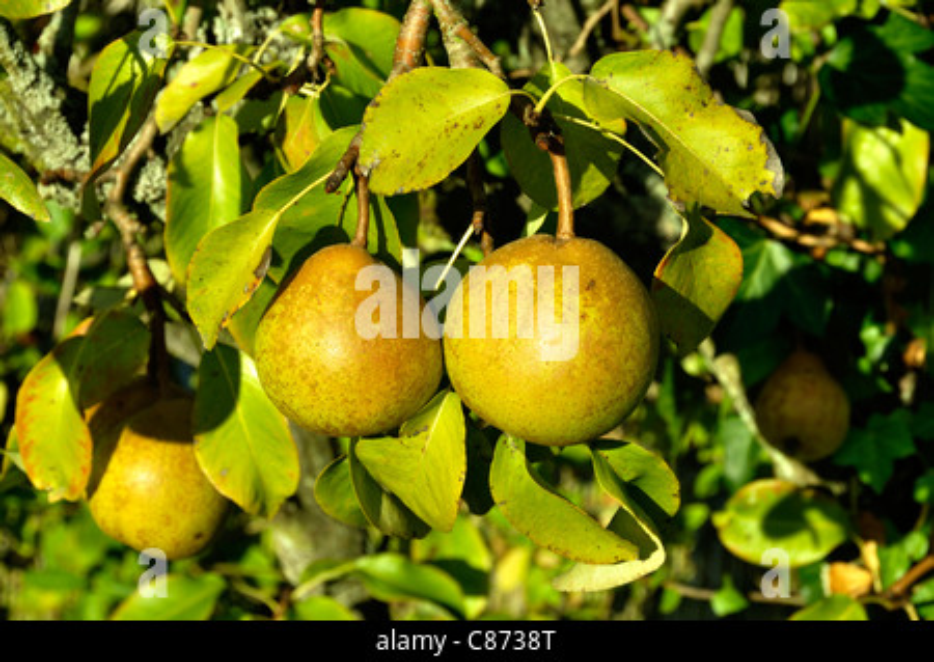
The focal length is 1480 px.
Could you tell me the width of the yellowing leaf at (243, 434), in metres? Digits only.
0.037
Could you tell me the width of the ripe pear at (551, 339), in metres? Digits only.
0.064
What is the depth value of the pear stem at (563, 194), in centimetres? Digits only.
46.7
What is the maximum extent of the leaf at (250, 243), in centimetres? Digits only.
7.6
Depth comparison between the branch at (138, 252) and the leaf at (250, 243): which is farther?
branch
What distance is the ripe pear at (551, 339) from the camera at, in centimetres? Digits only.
43.8
